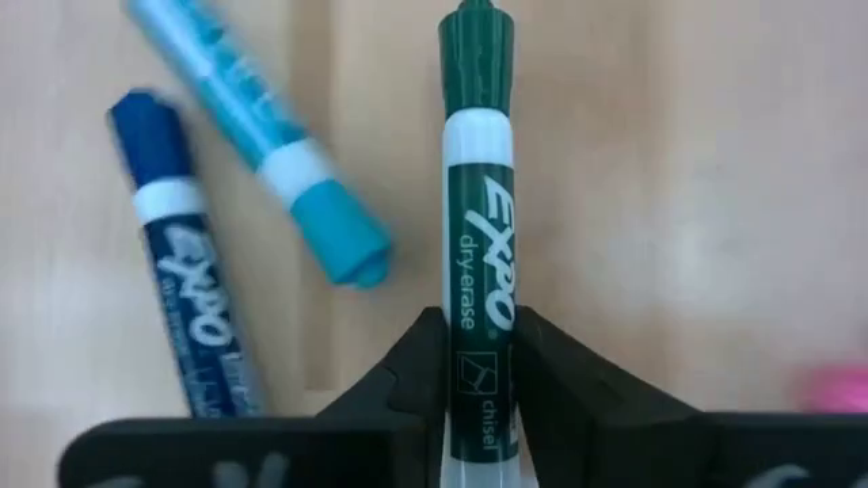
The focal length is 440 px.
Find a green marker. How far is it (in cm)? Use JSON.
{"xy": [480, 465], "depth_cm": 8.7}
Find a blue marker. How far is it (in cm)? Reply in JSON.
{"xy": [221, 391], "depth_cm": 11.1}
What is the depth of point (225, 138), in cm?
13.0
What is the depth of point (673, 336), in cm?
11.2
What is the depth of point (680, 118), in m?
0.114
